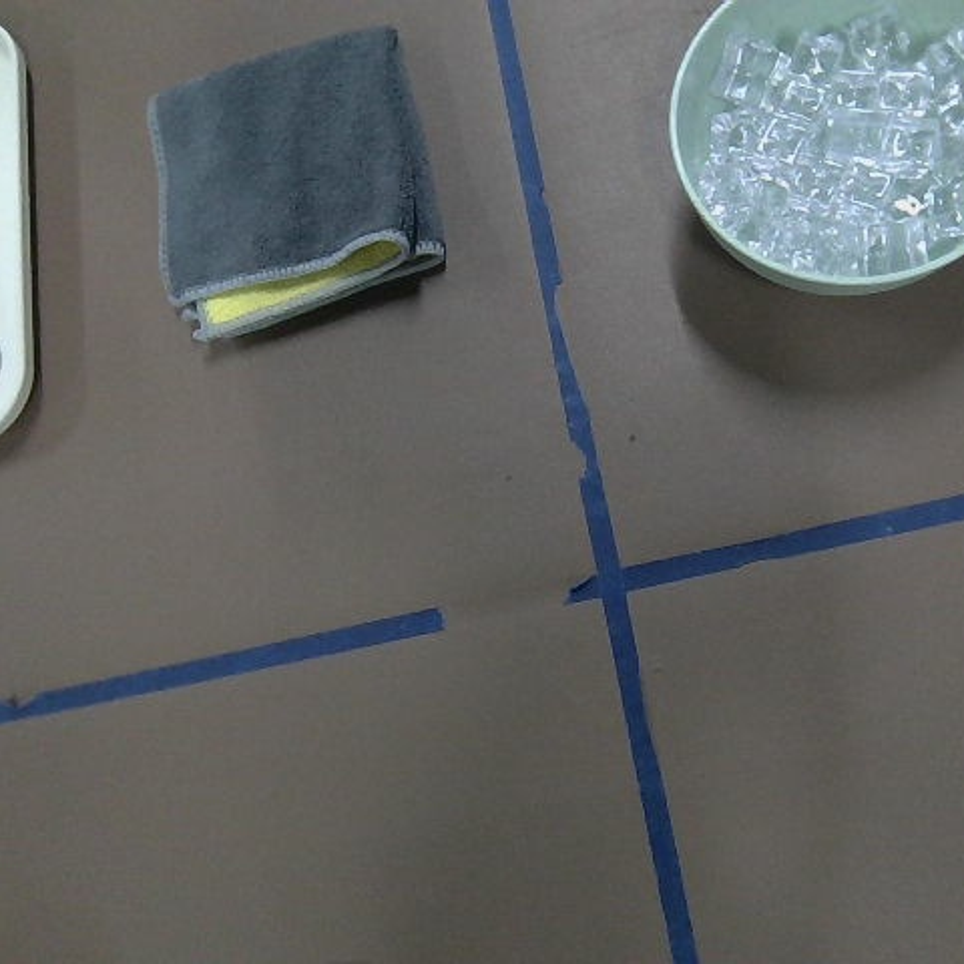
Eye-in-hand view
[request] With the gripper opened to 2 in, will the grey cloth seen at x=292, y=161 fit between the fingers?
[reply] no
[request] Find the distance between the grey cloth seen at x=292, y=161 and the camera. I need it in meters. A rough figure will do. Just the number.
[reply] 0.42
